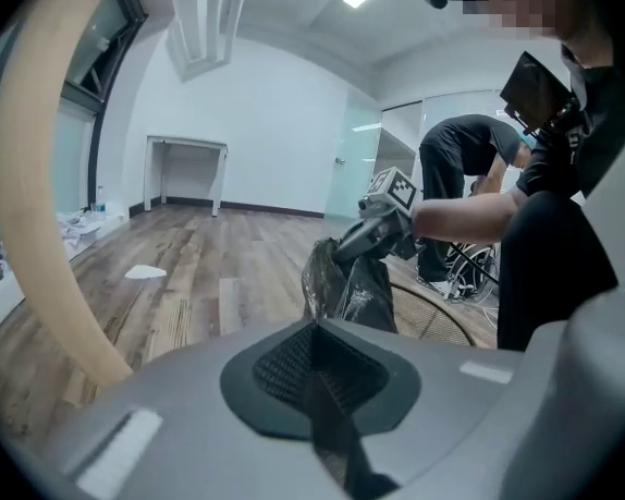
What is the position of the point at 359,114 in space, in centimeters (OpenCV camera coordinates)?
(85.6, -240.2, 231.8)

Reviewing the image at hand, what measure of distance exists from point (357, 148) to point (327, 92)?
1.103 metres

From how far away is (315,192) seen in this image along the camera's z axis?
8.400ft

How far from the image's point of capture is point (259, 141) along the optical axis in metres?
1.878

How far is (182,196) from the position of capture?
5.656ft

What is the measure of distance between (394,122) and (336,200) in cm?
197.6

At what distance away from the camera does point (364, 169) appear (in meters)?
2.795

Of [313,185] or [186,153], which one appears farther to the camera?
[313,185]

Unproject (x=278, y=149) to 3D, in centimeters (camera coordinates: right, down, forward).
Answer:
(-48.7, -140.7, 203.7)

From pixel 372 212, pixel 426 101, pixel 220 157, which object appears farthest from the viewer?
pixel 426 101

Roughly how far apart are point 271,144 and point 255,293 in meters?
2.141

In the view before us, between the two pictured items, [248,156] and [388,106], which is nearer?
[248,156]

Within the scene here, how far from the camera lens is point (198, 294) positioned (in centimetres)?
51.4

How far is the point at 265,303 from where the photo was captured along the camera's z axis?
0.573 m

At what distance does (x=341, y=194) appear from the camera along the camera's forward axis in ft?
9.160

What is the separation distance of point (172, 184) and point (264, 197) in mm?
1252

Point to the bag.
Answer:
(353,284)

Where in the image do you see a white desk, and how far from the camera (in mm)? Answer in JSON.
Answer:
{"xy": [218, 183], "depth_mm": 1464}

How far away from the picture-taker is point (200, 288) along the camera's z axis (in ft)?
1.799
